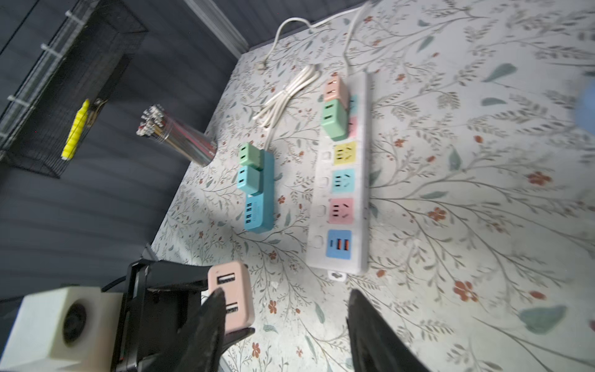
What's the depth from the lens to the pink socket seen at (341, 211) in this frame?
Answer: Its depth is about 28.7 cm.
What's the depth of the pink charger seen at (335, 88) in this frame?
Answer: Its depth is about 31.3 cm.
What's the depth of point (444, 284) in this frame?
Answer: Its depth is about 22.0 cm.
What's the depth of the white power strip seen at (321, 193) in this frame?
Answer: Its depth is about 31.6 cm.
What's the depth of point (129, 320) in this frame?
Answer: Its depth is about 16.5 cm.
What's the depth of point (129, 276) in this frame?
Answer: Its depth is about 18.6 cm.
